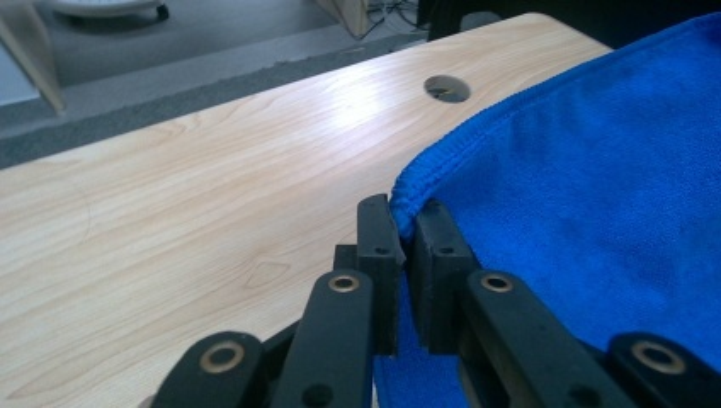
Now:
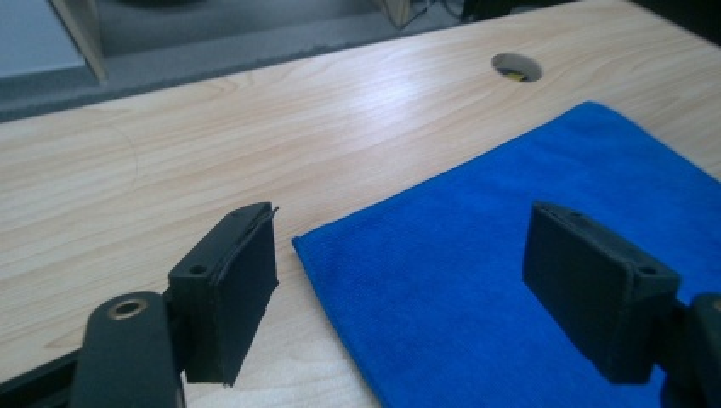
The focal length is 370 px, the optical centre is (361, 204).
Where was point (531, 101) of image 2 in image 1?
[459, 121]
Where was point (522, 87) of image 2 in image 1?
[452, 108]
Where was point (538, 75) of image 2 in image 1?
[466, 95]
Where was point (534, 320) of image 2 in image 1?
hidden
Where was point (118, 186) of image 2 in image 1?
[72, 236]
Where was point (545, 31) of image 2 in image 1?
[474, 51]
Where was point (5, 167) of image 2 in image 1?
out of view
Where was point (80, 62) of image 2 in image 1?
[35, 94]
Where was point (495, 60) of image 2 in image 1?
[428, 83]
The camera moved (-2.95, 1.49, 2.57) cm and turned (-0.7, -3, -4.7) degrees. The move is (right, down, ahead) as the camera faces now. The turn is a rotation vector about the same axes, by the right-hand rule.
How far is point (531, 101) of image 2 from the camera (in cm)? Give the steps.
Same point in image 1: (459, 121)
Lens distortion: small
With the camera's turn undone = (459, 121) rotated by (0.7, 3, 4.7) degrees = (487, 124)
Disparity in x = 487 − 531 = -44 px
Pixels from centre = 487 − 361 = 126 px
Depth = (focal length × move right − pixels from centre × move ahead) / disparity = (370 × (-2.95) − 126 × 2.57) / (-44) = (-1091.5 − 323.82) / (-44) = -1415.32 / (-44) = 32.2 cm
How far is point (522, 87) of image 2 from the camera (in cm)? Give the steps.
Same point in image 1: (452, 108)
Lens distortion: small
With the camera's turn undone = (452, 108) rotated by (0.7, 3, 4.7) degrees = (481, 110)
Disparity in x = 481 − 522 = -41 px
Pixels from centre = 481 − 361 = 120 px
Depth = (focal length × move right − pixels from centre × move ahead) / disparity = (370 × (-2.95) − 120 × 2.57) / (-41) = (-1091.5 − 308.4) / (-41) = -1399.9 / (-41) = 34.1 cm
